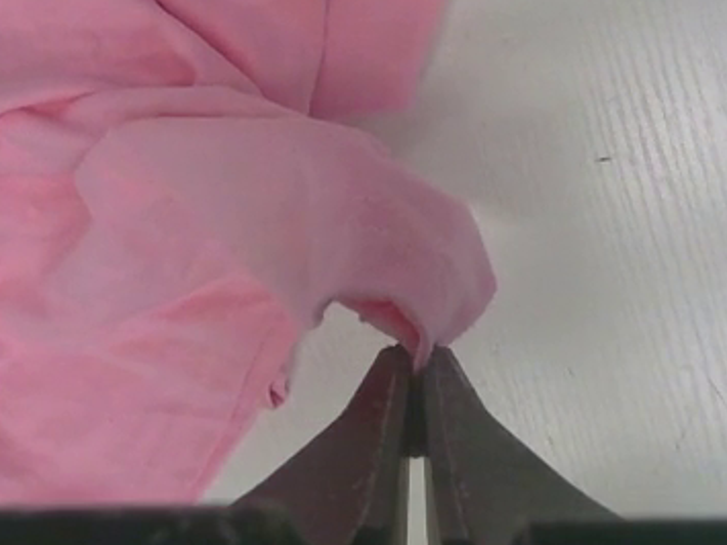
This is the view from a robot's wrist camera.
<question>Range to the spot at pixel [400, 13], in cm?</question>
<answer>The camera is 29.1 centimetres from the spot at pixel [400, 13].</answer>
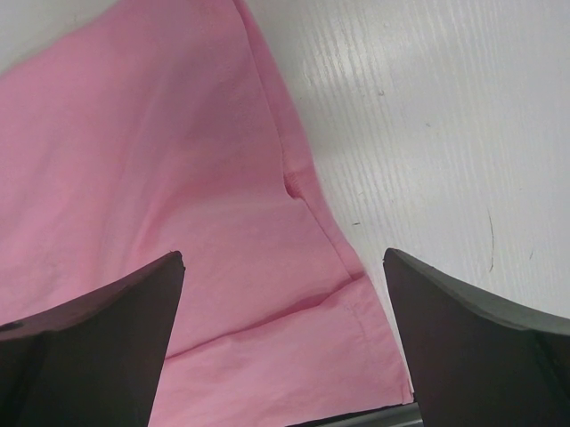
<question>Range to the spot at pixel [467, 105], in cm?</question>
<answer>The camera is 20.1 centimetres from the spot at pixel [467, 105].</answer>
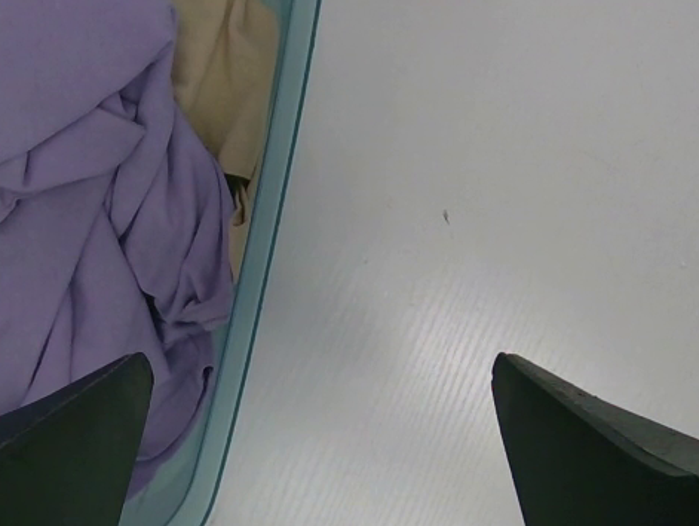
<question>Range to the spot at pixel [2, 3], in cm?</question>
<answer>The camera is 24.2 centimetres from the spot at pixel [2, 3].</answer>
